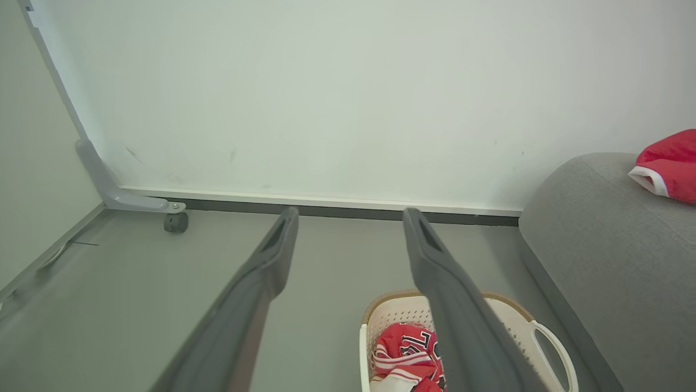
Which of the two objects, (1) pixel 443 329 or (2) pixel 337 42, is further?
(2) pixel 337 42

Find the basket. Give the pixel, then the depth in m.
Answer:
[516,315], 0.445 m

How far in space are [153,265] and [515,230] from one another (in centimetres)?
100.8

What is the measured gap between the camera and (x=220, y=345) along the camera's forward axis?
0.197 ft

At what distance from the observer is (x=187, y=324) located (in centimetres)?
51.4

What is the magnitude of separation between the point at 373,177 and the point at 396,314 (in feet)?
1.21

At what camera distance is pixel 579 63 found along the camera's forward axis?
0.55 metres

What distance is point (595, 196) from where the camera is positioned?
0.48 metres

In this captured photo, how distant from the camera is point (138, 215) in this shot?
72.9 centimetres

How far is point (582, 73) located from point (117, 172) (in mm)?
1180

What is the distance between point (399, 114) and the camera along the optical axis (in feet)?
2.03

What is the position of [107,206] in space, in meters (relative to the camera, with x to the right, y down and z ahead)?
(-0.633, 0.002, 0.657)

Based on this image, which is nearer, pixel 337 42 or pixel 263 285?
pixel 263 285

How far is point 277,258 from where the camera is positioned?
8.8 centimetres

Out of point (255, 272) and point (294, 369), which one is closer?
point (255, 272)

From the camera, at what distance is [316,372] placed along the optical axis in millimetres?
474

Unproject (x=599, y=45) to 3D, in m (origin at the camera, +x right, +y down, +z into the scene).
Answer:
(0.532, -0.343, 0.528)

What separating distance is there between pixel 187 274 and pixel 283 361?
312 mm
